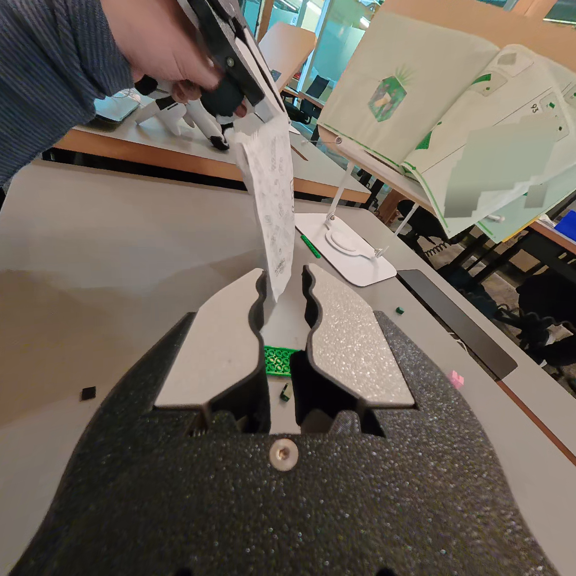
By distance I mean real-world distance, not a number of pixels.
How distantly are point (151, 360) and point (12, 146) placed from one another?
9.32 inches

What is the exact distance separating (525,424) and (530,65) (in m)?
0.46

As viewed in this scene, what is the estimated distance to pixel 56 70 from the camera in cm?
16.8

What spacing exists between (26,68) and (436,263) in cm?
316.0

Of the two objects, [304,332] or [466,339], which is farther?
[466,339]

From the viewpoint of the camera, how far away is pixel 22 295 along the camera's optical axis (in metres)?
0.22

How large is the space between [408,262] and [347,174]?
26.0 cm

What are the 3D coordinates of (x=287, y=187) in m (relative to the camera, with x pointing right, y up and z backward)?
(0.000, 0.111, -0.266)

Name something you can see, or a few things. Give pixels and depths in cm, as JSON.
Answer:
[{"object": "green plate", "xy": [278, 361], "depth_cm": 26.0}]

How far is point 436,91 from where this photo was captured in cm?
34.8

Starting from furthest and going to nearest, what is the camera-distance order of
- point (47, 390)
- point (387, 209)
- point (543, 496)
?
point (387, 209) → point (543, 496) → point (47, 390)

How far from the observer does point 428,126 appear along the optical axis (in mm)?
356

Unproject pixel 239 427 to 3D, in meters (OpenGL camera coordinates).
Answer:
(-0.041, -0.117, -0.204)

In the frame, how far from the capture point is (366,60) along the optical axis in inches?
15.71

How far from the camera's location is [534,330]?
5.838 feet

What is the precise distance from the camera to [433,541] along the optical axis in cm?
3.9

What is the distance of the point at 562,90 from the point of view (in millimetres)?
287

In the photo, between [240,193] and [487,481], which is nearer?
[487,481]
